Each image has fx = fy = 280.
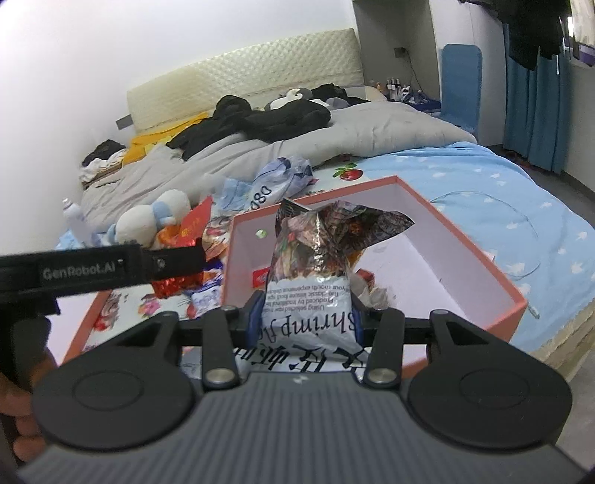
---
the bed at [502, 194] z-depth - 55 cm
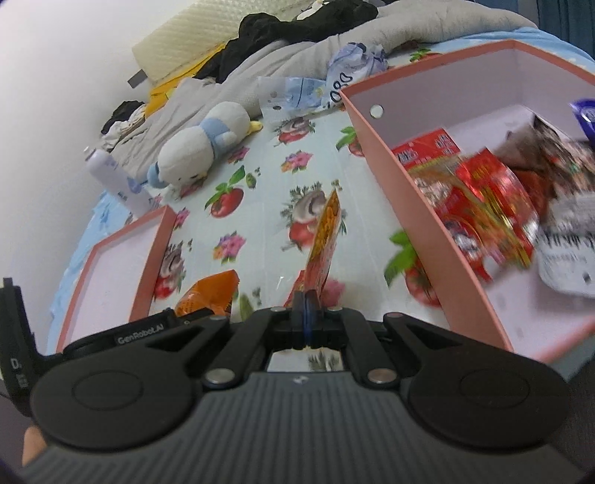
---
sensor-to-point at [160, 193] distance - 64 cm
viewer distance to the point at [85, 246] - 71 cm
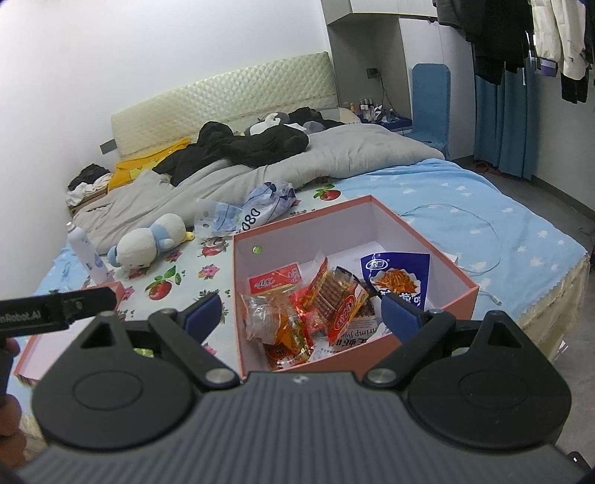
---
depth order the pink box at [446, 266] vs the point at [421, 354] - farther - The pink box at [446, 266]
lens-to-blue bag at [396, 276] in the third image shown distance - 39 cm
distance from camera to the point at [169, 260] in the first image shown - 13 cm
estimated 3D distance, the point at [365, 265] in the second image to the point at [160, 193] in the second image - 58 cm
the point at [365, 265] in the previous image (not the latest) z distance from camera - 28 cm
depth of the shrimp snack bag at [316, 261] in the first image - 12 cm
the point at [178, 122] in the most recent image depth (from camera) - 186 cm
